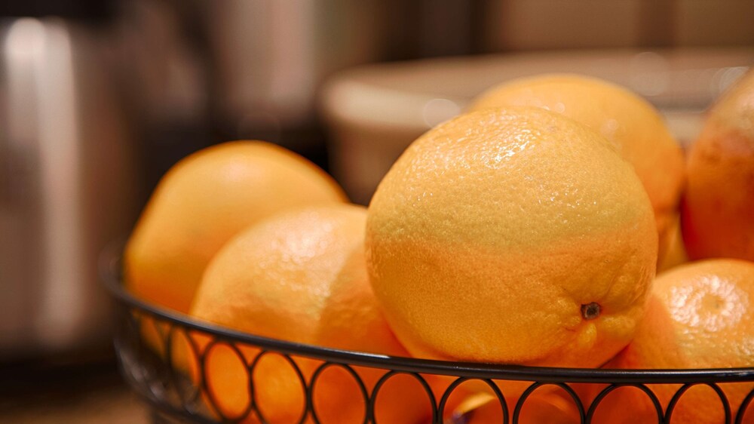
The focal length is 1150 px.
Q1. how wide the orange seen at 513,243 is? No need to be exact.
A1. About 0.08 m

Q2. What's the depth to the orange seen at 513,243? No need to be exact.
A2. About 0.31 m

